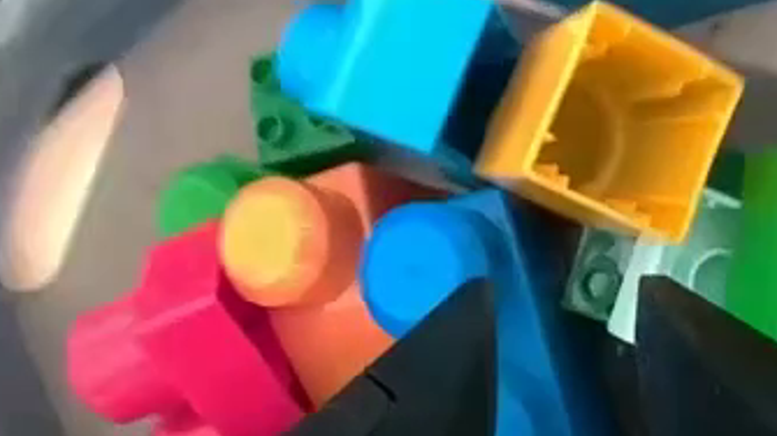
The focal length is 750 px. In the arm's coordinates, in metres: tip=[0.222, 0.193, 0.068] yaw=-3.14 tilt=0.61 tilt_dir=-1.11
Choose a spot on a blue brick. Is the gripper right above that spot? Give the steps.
Blue brick: at (520, 353)
Spot straight below the gripper: (595, 304)
Offset right in the picture ≈ -0.012 m
Offset up in the picture ≈ -0.009 m
Picture right, in the arm's axes = (cos(yaw), sin(yaw)) = (cos(-3.14), sin(-3.14)) = (-1.000, -0.002)
Picture up, in the arm's axes = (-sin(yaw), cos(yaw)) = (0.002, -1.000)
Move = offset right * picture right + offset up * picture up = -0.012 * (-1.000, -0.002) + (-0.009) * (0.002, -1.000) = (0.012, 0.009) m
Target = tip + move = (0.222, 0.193) + (0.012, 0.009) = (0.234, 0.202) m
Length of the move = sqrt(0.012^2 + 0.009^2) = 0.015 m
Lined up (within 0.02 m)? 0.015 < 0.02, so yes
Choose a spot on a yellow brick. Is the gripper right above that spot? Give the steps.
Yellow brick: at (613, 121)
Spot straight below the gripper: (595, 304)
Offset right in the picture ≈ 0.004 m
Offset up in the picture ≈ 0.035 m
Picture right, in the arm's axes = (cos(yaw), sin(yaw)) = (cos(-3.14), sin(-3.14)) = (-1.000, -0.002)
Picture up, in the arm's axes = (-sin(yaw), cos(yaw)) = (0.002, -1.000)
Move = offset right * picture right + offset up * picture up = 0.004 * (-1.000, -0.002) + 0.035 * (0.002, -1.000) = (-0.004, -0.035) m
Target = tip + move = (0.222, 0.193) + (-0.004, -0.035) = (0.218, 0.158) m
Length of the move = sqrt((-0.004)^2 + (-0.035)^2) = 0.035 m
Lined up (within 0.02 m)? 0.035 >= 0.02, so no
